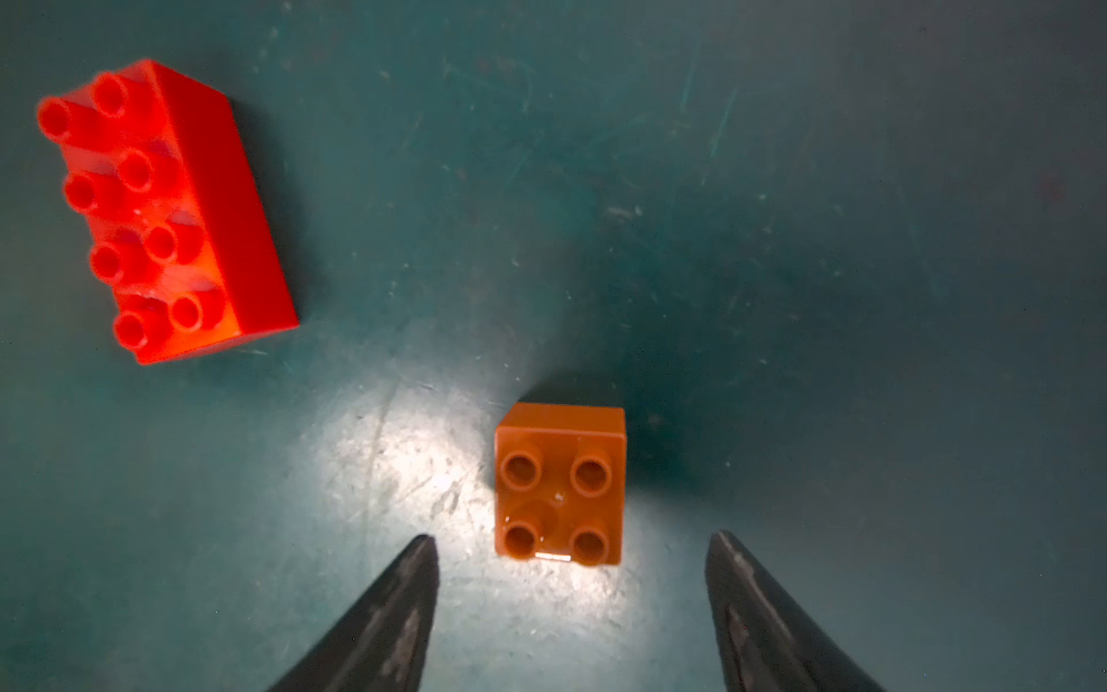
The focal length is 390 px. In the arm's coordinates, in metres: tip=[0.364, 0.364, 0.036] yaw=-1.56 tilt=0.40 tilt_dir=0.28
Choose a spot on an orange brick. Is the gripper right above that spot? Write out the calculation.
Orange brick: pixel (560, 482)
Where the gripper would land: (559, 562)
Offset right in the picture ≈ 0.000 m
Offset up in the picture ≈ 0.019 m
Picture right, in the arm's axes = (cos(yaw), sin(yaw)) = (cos(-1.56), sin(-1.56)) = (0.011, -1.000)
Picture up, in the arm's axes = (-sin(yaw), cos(yaw)) = (1.000, 0.011)
Move = offset right × picture right + offset up × picture up = 0.000 × (0.011, -1.000) + 0.019 × (1.000, 0.011) = (0.019, 0.000) m
New position = tip + move = (0.364, 0.364) + (0.019, 0.000) = (0.383, 0.364) m
Distance to move = √(0.019² + 0.000²) = 0.019 m
Lined up (within 0.02 m)? 0.019 < 0.02, so yes
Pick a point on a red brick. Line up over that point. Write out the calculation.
Red brick: pixel (162, 209)
Where the gripper would land: (559, 562)
Offset right in the picture ≈ -0.104 m
Offset up in the picture ≈ 0.081 m
Picture right, in the arm's axes = (cos(yaw), sin(yaw)) = (cos(-1.56), sin(-1.56)) = (0.011, -1.000)
Picture up, in the arm's axes = (-sin(yaw), cos(yaw)) = (1.000, 0.011)
Move = offset right × picture right + offset up × picture up = -0.104 × (0.011, -1.000) + 0.081 × (1.000, 0.011) = (0.080, 0.105) m
New position = tip + move = (0.364, 0.364) + (0.080, 0.105) = (0.444, 0.469) m
Distance to move = √(0.080² + 0.105²) = 0.132 m
Lined up before moving (within 0.02 m)? 0.132 ≥ 0.02, so no
